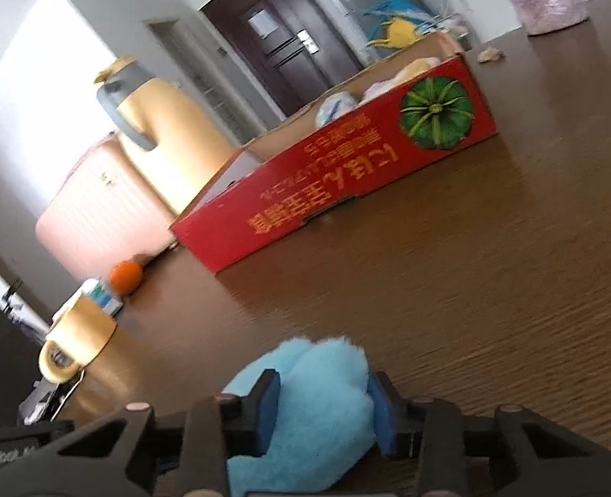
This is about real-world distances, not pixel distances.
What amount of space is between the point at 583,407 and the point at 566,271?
0.221 feet

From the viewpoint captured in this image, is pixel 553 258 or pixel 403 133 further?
pixel 403 133

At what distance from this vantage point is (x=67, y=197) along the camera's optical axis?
66.4cm

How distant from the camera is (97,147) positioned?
622 millimetres

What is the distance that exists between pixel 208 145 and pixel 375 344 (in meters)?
0.476

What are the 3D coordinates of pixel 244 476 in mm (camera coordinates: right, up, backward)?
(-22, -77, -121)

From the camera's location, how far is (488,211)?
0.220 meters

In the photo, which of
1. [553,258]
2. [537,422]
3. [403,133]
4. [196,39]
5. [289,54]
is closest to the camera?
[537,422]

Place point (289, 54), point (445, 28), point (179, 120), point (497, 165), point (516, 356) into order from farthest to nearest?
point (289, 54)
point (445, 28)
point (179, 120)
point (497, 165)
point (516, 356)

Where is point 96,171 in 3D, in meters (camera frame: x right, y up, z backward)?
(-0.367, 0.141, -0.637)

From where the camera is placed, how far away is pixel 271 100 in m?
4.777

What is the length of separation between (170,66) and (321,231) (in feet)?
11.494

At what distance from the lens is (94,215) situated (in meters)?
0.681

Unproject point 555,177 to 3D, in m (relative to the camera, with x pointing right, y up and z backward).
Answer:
(0.145, 0.045, -0.202)

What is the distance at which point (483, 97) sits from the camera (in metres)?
0.273

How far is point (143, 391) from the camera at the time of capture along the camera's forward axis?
0.328 m

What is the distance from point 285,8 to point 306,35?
0.426 metres

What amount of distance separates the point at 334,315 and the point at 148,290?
17.57 inches

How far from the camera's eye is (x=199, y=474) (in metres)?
0.065

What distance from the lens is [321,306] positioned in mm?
254

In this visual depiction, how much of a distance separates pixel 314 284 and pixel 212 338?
0.336ft

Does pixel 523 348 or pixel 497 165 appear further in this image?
pixel 497 165

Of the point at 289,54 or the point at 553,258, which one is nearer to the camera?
the point at 553,258
